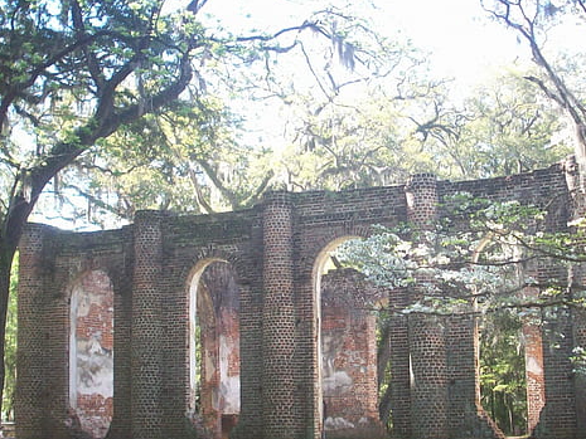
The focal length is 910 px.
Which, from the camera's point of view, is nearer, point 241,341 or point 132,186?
point 241,341

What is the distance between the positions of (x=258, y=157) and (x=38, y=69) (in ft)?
35.9

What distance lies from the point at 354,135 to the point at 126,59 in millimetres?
11468

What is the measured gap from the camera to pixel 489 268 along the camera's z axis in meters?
10.4

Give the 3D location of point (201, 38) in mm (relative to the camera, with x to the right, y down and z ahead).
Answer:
(-1669, -3296, 16650)

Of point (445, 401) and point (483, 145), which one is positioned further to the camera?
point (483, 145)

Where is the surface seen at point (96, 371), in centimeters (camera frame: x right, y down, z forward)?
(-516, 400, 2400)

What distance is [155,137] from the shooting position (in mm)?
18451

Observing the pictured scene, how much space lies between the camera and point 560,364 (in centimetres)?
1734

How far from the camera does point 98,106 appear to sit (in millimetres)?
17007

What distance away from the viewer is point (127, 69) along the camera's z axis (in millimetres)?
16453

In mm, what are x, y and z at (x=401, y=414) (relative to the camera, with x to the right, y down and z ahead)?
(2197, 3958, 18373)

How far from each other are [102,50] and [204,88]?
219 cm

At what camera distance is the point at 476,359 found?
1821cm

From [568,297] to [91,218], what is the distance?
22.1 m

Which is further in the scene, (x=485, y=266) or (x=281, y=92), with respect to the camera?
(x=281, y=92)

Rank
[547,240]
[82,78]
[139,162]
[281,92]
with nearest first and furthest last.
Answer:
[547,240] → [82,78] → [139,162] → [281,92]

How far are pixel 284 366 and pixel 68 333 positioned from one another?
20.9ft

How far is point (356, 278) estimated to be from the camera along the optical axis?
2730 centimetres

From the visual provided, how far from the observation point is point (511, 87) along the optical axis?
95.8 feet

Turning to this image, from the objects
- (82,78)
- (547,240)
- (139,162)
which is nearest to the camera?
(547,240)

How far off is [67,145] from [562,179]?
9.53 meters

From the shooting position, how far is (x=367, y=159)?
88.0 feet
